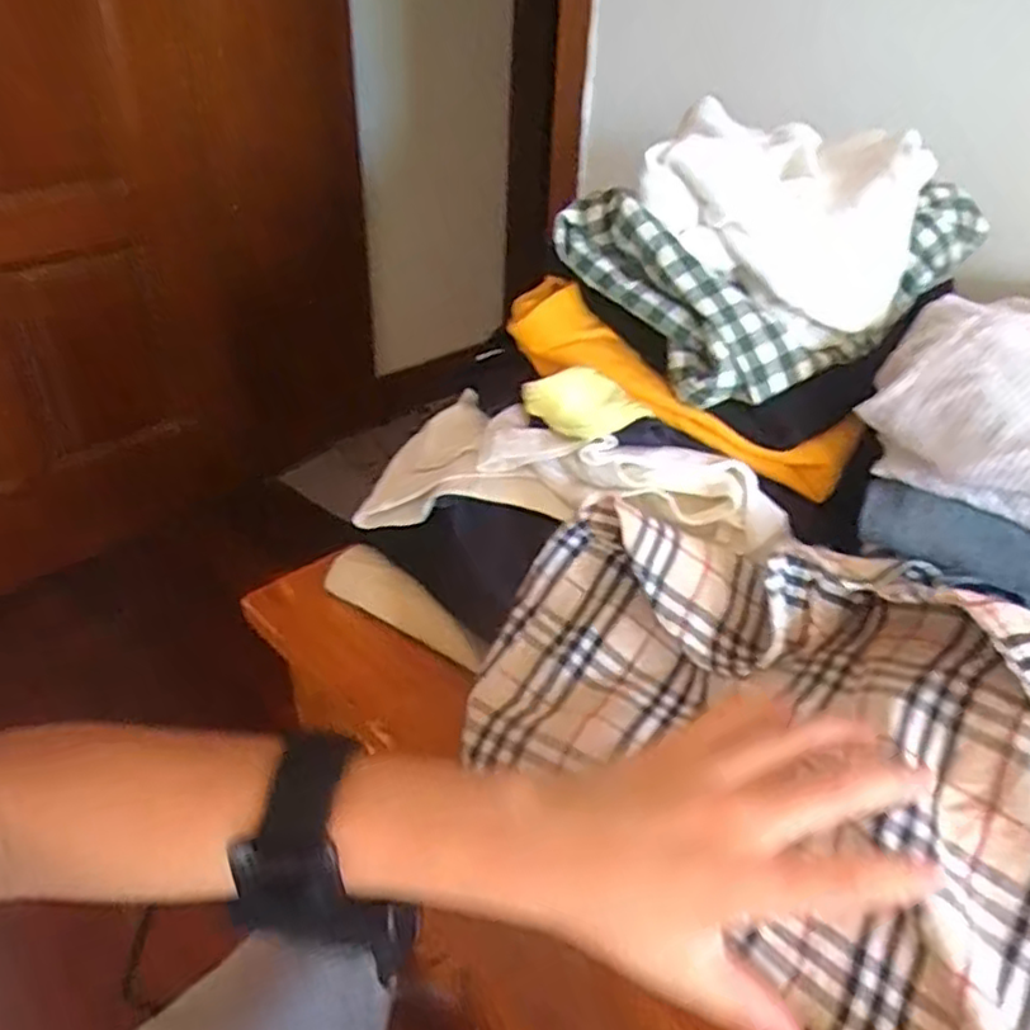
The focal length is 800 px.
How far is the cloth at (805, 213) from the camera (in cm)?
45.4
